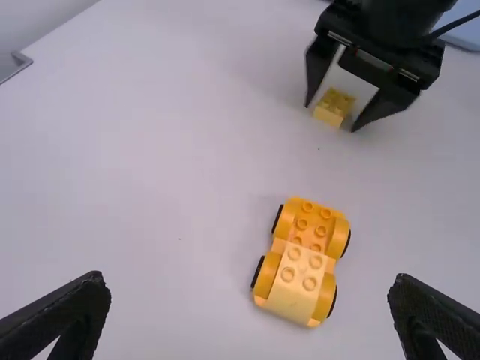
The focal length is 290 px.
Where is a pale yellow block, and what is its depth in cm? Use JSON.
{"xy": [292, 299], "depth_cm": 19.7}
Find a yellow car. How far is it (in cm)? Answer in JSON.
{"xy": [294, 284], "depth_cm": 19.9}
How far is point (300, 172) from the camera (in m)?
0.29
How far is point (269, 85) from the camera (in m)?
0.34
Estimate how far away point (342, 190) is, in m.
0.28
